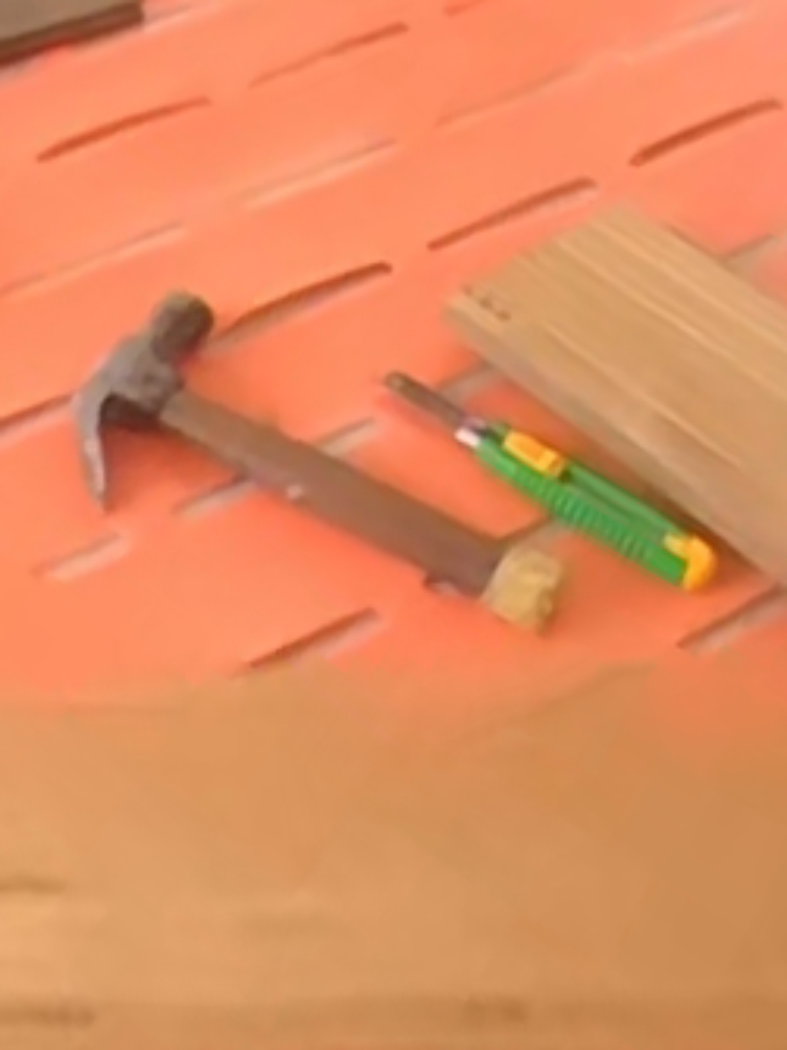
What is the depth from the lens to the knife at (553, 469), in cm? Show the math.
Edges: (385, 383), (716, 572)
Real size across the line of sight ~ 20.5 cm
Size in pixels = sqrt((716 - 385)**2 + (572 - 383)**2) = 381 px
Focal length ~ 1850 px
Distance = focal length * real size / size in pixels = 1850 * 20.5 / 381 = 99.5 cm
